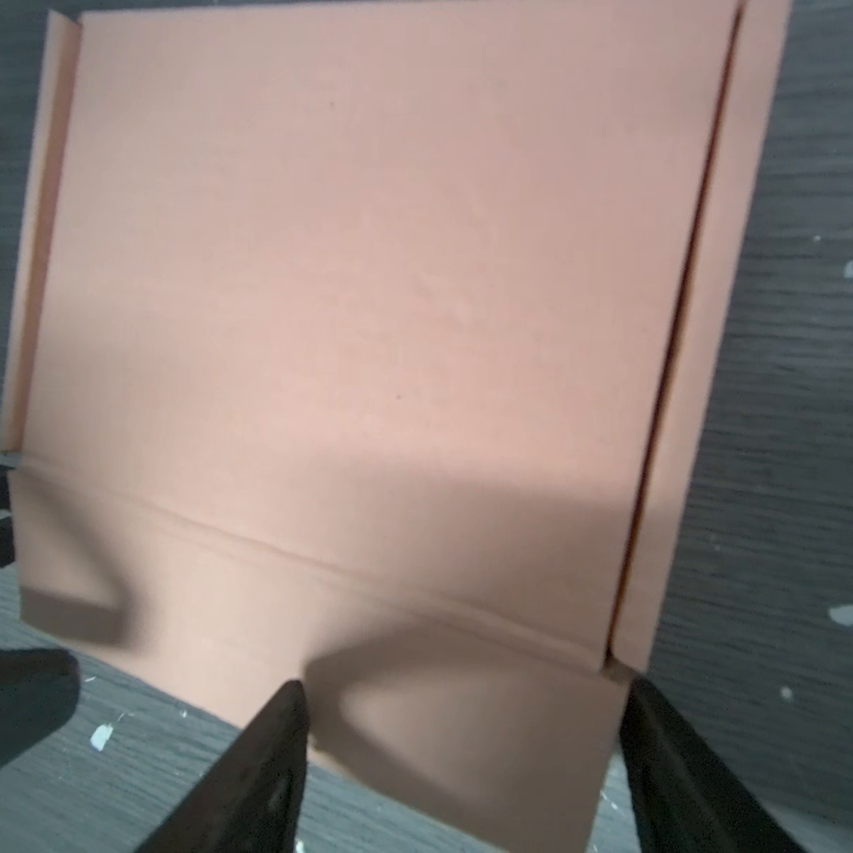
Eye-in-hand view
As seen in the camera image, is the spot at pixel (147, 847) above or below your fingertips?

below

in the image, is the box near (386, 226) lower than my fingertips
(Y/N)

N

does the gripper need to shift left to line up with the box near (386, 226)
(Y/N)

Y

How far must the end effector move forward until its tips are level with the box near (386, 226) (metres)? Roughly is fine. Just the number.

0.03

